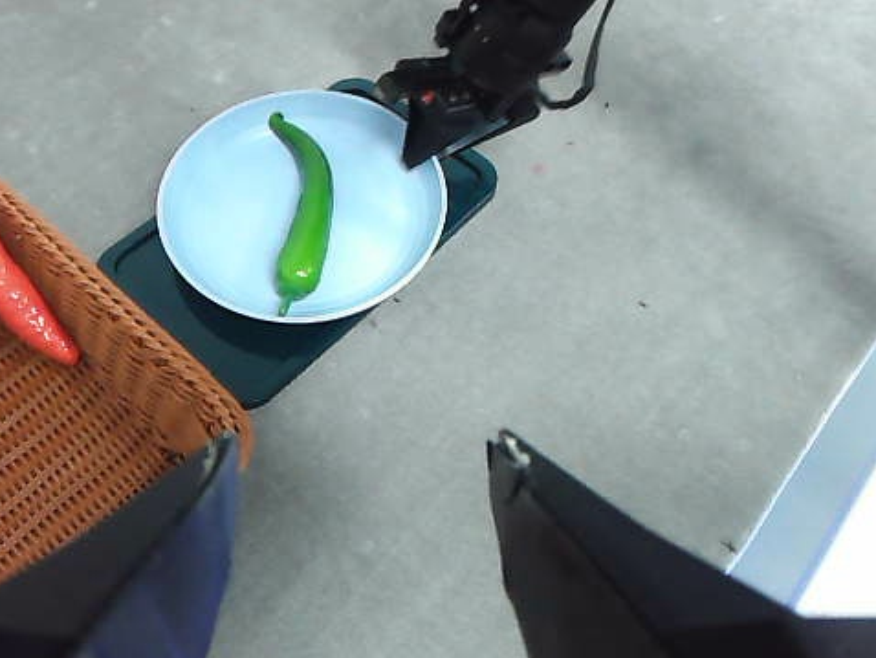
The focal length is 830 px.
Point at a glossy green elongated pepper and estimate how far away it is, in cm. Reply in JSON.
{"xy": [305, 250], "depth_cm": 55.6}
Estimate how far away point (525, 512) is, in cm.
10.9
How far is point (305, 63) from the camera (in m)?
0.690
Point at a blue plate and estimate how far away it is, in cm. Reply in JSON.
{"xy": [228, 198], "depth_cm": 60.9}
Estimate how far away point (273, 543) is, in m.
0.474
